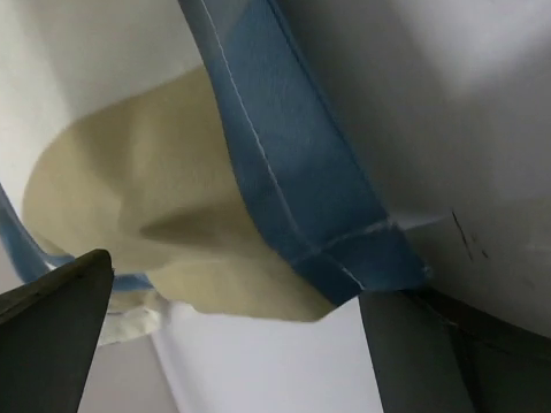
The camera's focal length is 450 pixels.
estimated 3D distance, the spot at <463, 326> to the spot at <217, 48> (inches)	3.5
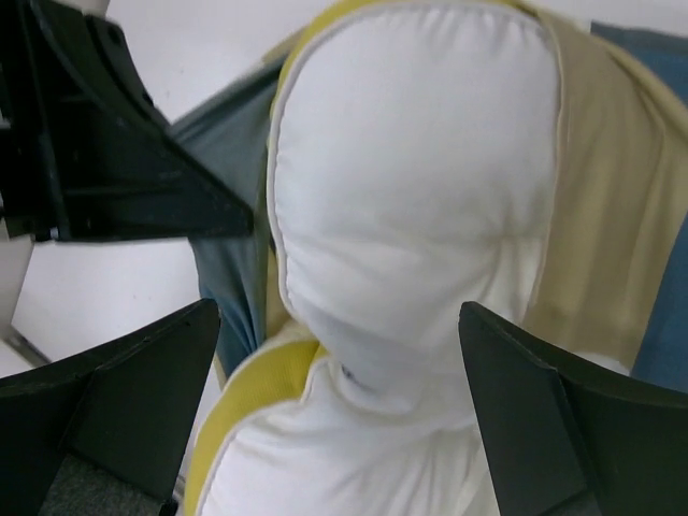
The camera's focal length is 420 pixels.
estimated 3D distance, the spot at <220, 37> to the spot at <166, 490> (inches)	19.6
